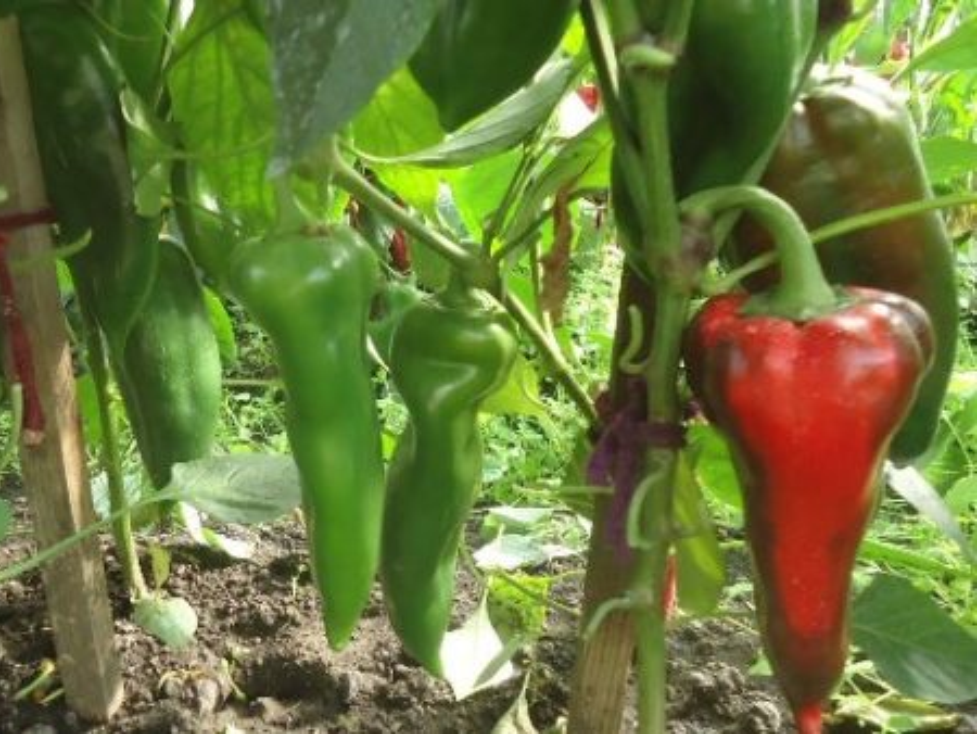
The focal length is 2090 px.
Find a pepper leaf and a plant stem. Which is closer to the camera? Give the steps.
Pepper leaf: at (496, 124), depth ≈ 71.8 cm
Plant stem: at (113, 467), depth ≈ 85.7 cm
Depths: 71.8 < 85.7
Answer: pepper leaf
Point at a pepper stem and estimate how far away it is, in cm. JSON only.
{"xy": [787, 242], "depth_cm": 59.1}
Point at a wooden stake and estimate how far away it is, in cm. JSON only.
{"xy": [57, 396], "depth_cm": 76.6}
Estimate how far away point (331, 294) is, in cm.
65.7
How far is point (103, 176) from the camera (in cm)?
72.8
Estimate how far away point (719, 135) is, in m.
0.61
